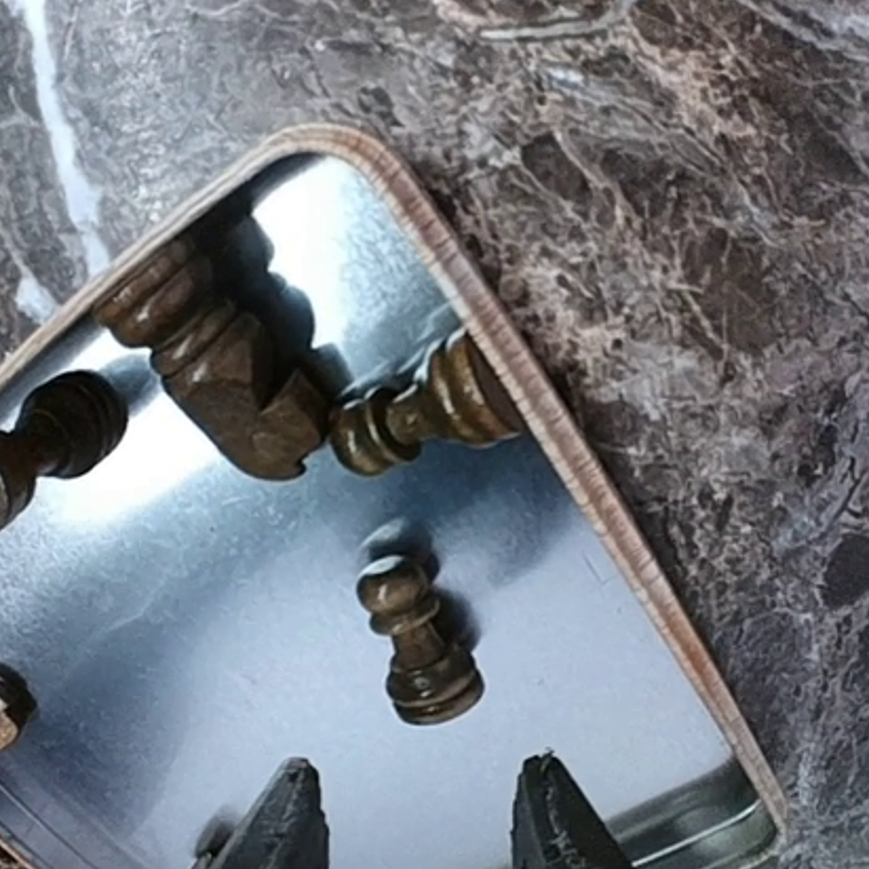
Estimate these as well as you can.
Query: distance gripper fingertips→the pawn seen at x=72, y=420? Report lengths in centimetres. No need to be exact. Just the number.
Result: 8
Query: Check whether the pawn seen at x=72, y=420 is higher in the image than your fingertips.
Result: yes
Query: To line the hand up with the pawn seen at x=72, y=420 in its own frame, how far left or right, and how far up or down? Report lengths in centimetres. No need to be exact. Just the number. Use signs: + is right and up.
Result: (-5, 4)
